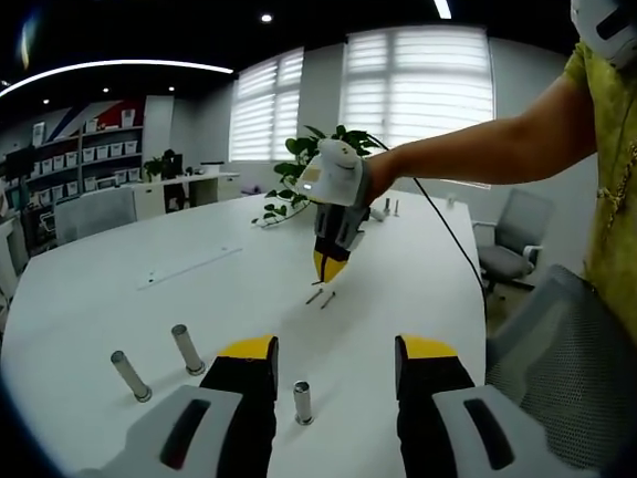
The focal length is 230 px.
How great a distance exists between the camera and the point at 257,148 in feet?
11.291

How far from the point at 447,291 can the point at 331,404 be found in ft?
1.073

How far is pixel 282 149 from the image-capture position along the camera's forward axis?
3.160m

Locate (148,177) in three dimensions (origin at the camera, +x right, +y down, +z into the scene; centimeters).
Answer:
(-233.1, -81.7, 249.2)

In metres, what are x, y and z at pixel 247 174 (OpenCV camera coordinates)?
(-1.186, -1.060, 3.633)

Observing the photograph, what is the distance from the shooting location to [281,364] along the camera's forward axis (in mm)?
251

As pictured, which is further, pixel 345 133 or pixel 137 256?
pixel 345 133

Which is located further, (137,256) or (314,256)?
(137,256)

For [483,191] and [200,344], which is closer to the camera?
[200,344]

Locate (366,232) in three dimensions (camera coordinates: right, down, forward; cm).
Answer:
(15.5, -2.0, 74.2)

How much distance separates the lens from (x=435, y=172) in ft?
0.880

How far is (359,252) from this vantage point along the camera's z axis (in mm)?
587

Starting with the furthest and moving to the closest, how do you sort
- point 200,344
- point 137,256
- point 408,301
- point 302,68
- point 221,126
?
point 221,126 → point 302,68 → point 137,256 → point 408,301 → point 200,344

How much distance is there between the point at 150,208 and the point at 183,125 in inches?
125.64

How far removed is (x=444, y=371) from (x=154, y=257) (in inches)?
25.13

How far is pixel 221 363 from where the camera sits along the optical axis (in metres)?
0.081

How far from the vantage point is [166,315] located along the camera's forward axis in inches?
12.02

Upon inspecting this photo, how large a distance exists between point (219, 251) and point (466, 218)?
1144 mm

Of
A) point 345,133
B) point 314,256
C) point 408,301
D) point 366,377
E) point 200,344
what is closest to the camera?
point 366,377

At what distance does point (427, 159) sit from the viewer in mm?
263

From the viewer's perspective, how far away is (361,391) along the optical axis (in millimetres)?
215

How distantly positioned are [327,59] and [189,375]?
324.7 centimetres

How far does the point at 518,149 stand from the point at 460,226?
0.800m
